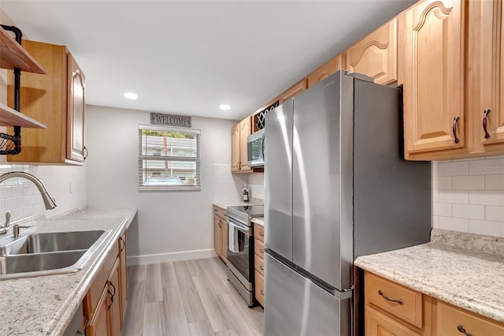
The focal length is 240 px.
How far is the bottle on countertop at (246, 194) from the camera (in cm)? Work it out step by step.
Edges: (246, 184), (246, 202)
Physical size ≈ 30.5 cm
Apparent size = 202 - 184 = 18 px
Depth = focal length * physical size / apparent size = 240 * 30.5 / 18 = 406.7 cm
